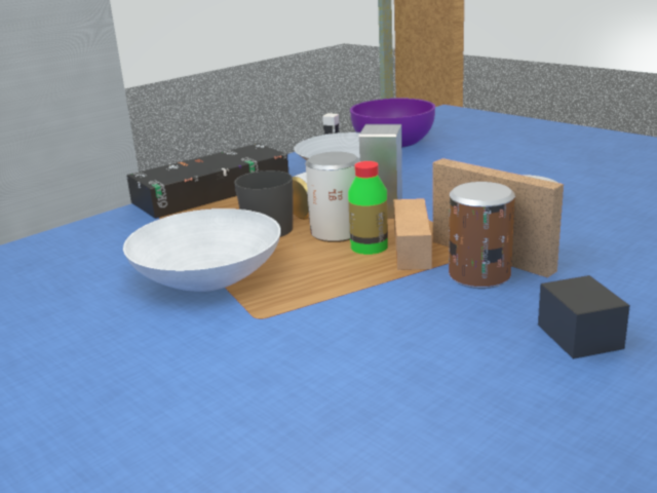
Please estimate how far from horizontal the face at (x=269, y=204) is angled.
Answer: 86°
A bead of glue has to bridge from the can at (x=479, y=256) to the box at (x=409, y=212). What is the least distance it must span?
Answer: 1 in
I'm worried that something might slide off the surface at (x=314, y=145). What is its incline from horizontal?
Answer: 43°
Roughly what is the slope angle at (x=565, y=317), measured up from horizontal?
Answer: 90°
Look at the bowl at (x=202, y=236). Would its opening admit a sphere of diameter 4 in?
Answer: Yes
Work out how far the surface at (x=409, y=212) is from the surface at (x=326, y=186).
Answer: 4 in
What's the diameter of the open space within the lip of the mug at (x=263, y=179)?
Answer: 3 in
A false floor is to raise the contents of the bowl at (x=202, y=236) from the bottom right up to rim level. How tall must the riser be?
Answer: 2 in
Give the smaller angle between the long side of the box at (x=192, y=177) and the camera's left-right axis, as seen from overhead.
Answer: 36°
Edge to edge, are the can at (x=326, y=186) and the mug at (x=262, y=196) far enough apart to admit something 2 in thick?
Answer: No
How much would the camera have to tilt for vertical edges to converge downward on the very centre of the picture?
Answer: 66°
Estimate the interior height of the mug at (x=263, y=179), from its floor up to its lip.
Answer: 3 in
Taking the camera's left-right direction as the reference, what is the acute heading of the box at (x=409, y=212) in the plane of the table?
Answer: 87°
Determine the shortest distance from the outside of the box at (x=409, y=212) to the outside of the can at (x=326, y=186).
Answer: 2 in
